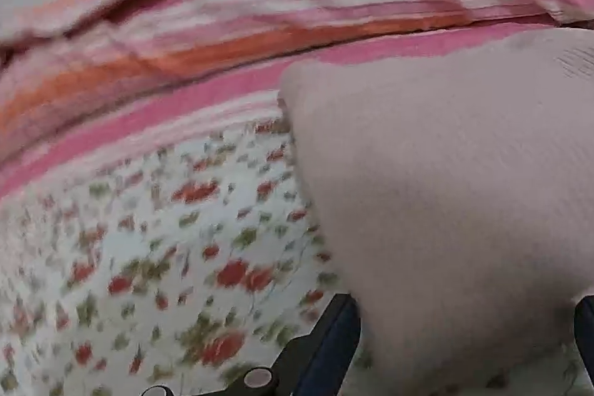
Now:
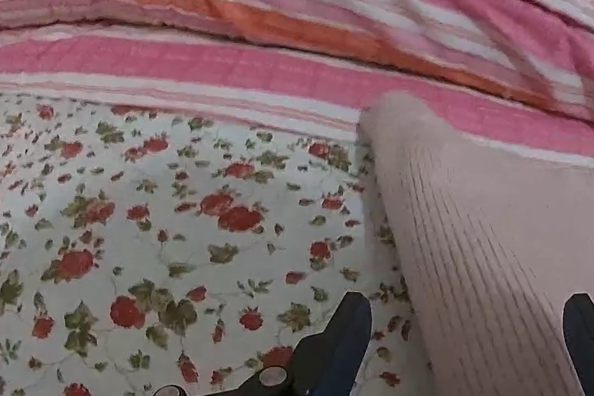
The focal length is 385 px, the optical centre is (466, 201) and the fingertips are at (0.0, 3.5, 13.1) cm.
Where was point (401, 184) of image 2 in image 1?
[313, 129]
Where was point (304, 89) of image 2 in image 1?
[241, 91]
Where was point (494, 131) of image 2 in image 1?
[417, 56]
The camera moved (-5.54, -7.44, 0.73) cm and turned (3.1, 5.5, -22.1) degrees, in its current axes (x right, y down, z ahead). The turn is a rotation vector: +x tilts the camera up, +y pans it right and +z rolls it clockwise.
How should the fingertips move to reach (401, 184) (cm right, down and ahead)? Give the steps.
Same point in image 1: (313, 129)
Lens distortion: too large to triangulate
Depth ~ 21.6 cm
Right of the camera = (x - centre x) * depth / focal length = (401 - 466) * 21.6 / 385 = -3.6 cm
Down from the camera = (y - centre y) * depth / focal length = (184 - 201) * 21.6 / 385 = -1.0 cm
From the fingertips = (right, down, depth) - fingertips = (-3.6, -1.0, 21.6) - (0.0, 3.5, 13.1) = (-3.6, -4.5, 8.5) cm
If I closed now, would that point be between the fingertips? no
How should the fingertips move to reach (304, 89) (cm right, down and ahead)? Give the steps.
Same point in image 1: (241, 91)
Lens distortion: too large to triangulate
Depth ~ 29.4 cm
Right of the camera ~ -13.7 cm
Down from the camera ~ -9.5 cm
From the fingertips = (right, down, depth) - fingertips = (-13.7, -9.5, 29.4) - (0.0, 3.5, 13.1) = (-13.7, -13.0, 16.3) cm
If I closed now, would that point be between the fingertips? no
